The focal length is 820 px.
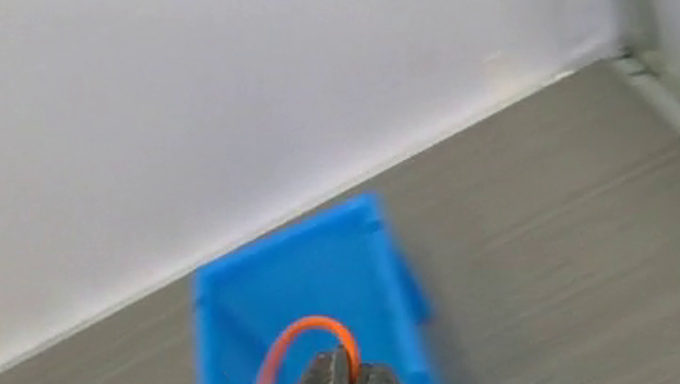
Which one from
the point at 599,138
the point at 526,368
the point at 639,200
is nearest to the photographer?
the point at 526,368

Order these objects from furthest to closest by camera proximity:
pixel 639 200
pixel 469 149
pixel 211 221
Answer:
pixel 211 221 > pixel 469 149 > pixel 639 200

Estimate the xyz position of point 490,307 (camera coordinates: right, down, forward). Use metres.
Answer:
(0.116, 0.090, 0.620)

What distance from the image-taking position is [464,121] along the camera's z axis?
78.3 centimetres

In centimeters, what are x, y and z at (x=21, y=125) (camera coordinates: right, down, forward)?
(-26.5, -5.4, 69.8)

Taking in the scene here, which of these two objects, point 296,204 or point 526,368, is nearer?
point 526,368

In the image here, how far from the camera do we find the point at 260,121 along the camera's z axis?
751 millimetres

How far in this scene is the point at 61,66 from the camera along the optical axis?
678 millimetres

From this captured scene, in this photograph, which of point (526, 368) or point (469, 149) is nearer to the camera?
point (526, 368)

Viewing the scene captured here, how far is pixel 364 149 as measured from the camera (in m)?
0.80

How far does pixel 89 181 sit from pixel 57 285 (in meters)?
0.13

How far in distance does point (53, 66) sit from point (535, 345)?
43.8cm

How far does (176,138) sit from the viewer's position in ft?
2.43

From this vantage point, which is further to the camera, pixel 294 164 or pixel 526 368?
pixel 294 164

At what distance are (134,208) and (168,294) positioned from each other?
9.0 cm

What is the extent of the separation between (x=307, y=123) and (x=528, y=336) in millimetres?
295

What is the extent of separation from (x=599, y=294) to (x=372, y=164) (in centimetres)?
28.0

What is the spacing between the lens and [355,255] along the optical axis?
618 millimetres

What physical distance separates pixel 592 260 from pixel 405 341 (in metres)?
0.20

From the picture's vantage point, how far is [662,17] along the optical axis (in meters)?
0.73

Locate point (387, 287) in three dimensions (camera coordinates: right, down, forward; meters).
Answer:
(0.031, 0.063, 0.527)

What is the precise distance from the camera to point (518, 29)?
0.76 metres

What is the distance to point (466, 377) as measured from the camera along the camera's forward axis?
0.59m
